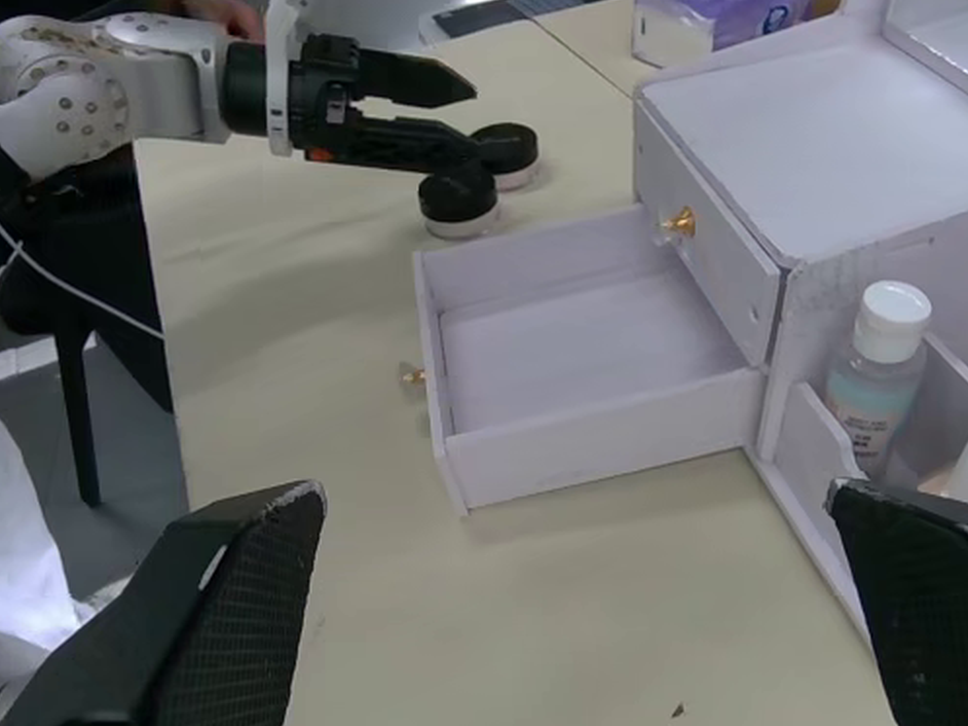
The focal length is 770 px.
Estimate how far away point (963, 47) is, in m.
0.328
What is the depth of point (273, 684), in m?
0.084
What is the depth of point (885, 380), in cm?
26.5
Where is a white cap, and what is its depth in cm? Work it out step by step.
Pixel: (894, 312)
Edge pixels: (880, 363), (903, 283)
Size in pixels = sqrt((903 - 880)**2 + (363 - 283)**2) = 83 px
Physical size ~ 2.8 cm
Depth = focal length * physical size / size in pixels = 770 * 2.8 / 83 = 26.0 cm
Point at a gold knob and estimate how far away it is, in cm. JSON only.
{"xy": [682, 224], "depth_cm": 33.8}
